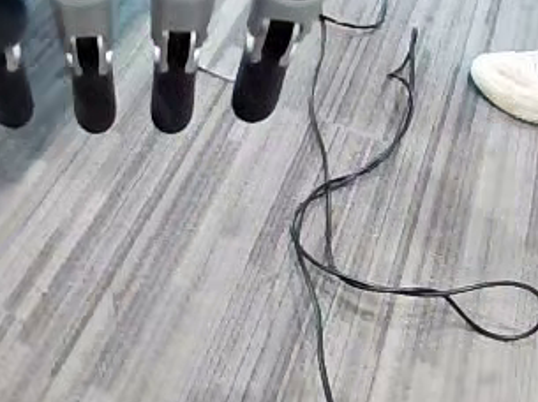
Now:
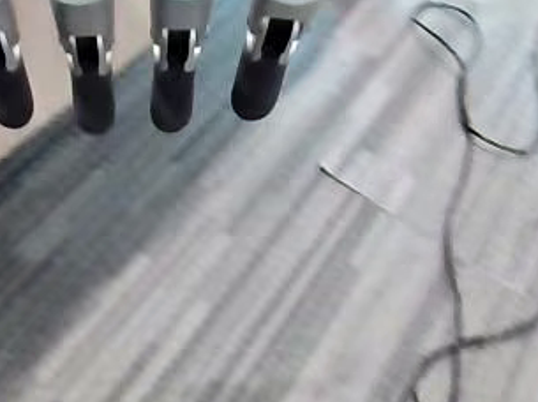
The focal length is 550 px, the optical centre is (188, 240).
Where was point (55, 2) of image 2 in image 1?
on the gripper
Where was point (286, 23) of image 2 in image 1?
on the gripper
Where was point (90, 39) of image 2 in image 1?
on the gripper
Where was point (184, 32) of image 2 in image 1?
on the gripper
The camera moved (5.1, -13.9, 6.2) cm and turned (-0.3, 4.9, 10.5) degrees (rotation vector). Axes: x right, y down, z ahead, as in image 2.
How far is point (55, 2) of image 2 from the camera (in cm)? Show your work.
In image 1: it moves with the camera, so can't triangulate
Estimated depth ≈ 11.8 cm
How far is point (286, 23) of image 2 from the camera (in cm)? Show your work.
In image 1: it moves with the camera, so can't triangulate
Estimated depth ≈ 14.7 cm
